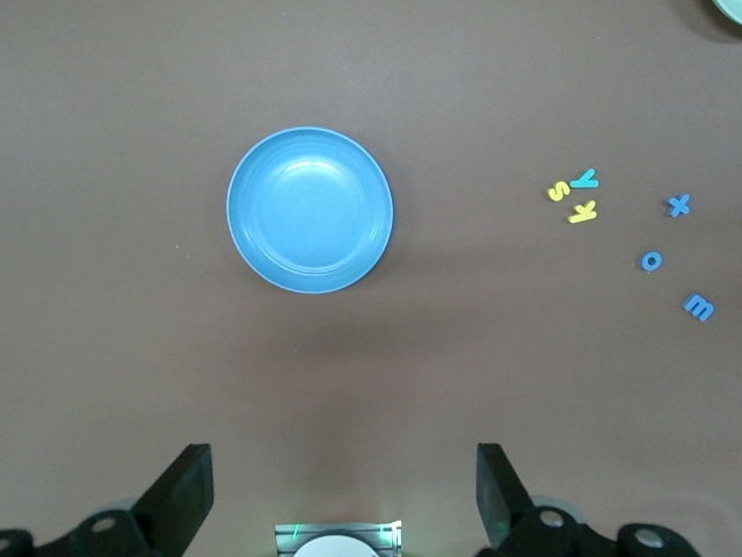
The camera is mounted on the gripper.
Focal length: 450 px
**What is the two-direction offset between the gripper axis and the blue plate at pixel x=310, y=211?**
Shift 6.9cm to the left and 11.6cm up.

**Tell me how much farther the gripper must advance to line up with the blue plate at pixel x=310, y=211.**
About 39.8cm along the axis.

